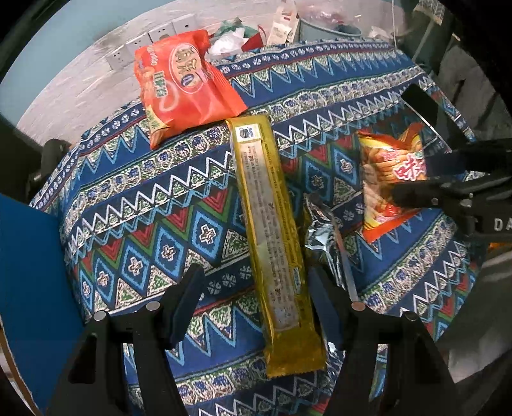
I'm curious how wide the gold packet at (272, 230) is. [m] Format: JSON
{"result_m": 0.033}
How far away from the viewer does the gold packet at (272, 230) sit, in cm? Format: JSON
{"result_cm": 12.4}
